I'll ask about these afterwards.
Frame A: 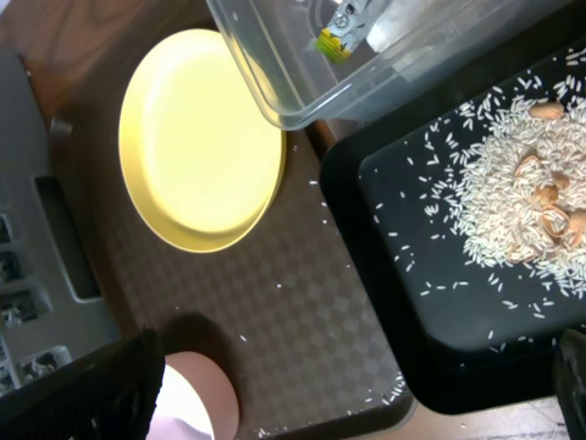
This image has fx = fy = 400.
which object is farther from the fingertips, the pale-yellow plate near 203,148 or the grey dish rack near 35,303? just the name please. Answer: The grey dish rack
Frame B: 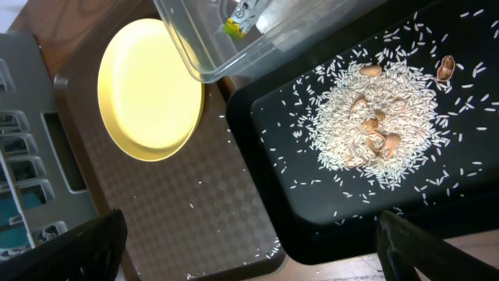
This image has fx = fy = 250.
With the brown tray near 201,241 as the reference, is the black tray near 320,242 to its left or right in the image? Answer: Right
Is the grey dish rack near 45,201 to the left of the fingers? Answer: Yes
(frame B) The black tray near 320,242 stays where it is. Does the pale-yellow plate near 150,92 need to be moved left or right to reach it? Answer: Right
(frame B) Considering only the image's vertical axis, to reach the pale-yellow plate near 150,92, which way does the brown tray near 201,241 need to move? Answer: Up
